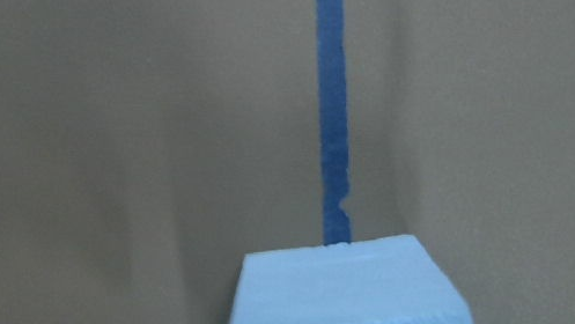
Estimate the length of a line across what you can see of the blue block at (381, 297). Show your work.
True size ≈ 6.2 cm
Endpoints: (235, 297), (462, 297)
Size in pixels = 462 - 235 = 227 px
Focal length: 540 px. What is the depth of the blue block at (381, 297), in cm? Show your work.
Distance from the camera = focal length · true size / size in pixels = 540 · 6.2 / 227 = 14.7 cm
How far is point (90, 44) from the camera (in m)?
0.187
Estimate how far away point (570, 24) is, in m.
0.190
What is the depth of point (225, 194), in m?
0.190
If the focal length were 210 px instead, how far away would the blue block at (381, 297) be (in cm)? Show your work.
Distance from the camera = focal length · true size / size in pixels = 210 · 6.2 / 227 = 5.7 cm
